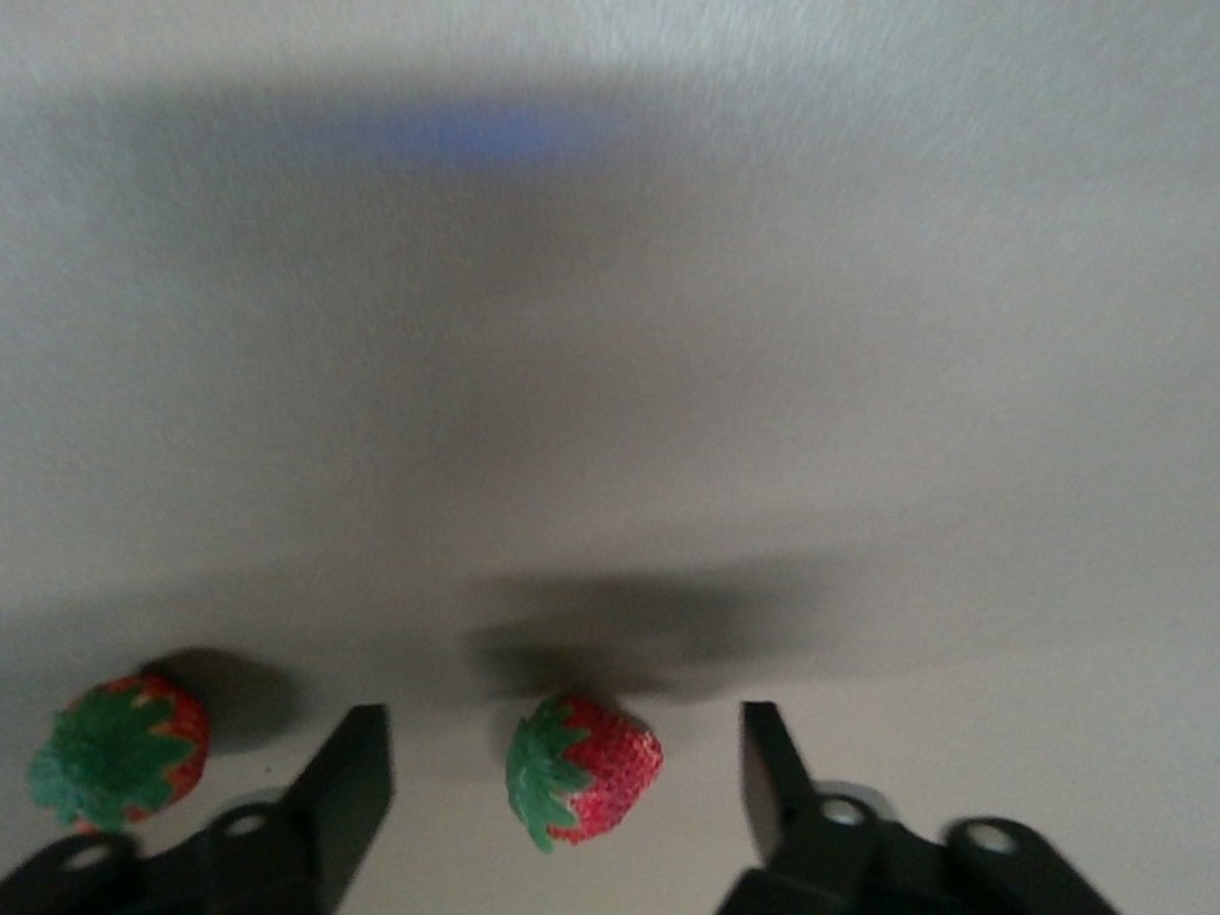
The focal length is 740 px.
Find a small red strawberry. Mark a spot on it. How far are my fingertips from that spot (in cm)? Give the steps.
Where the fingertips would meet: at (566, 729), depth ≈ 16.4 cm
Small red strawberry: at (582, 761), depth ≈ 16.3 cm
Ahead = object depth - fingertip depth = 16.3 - 16.4 = -0.1 cm
Right of the fingertips ≈ 0.4 cm
Down from the fingertips ≈ 0.7 cm
Straight-line distance = sqrt(ahead^2 + right^2 + down^2) = sqrt((-0.1)^2 + 0.4^2 + 0.7^2) = 0.8 cm
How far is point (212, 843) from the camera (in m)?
0.105
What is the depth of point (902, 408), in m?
0.150
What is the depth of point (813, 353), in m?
0.144
